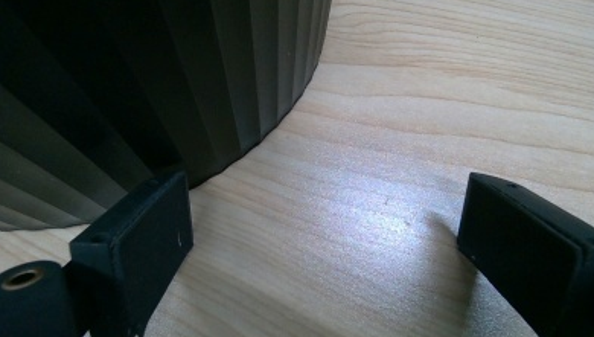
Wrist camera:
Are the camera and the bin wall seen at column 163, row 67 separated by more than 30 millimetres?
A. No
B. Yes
B
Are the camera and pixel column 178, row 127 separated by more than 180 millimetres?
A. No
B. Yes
A
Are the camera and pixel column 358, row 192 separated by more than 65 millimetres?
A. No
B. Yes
B
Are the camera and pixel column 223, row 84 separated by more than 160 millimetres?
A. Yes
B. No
B
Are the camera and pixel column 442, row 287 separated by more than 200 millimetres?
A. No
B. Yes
A
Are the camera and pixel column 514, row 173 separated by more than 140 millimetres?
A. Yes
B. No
B
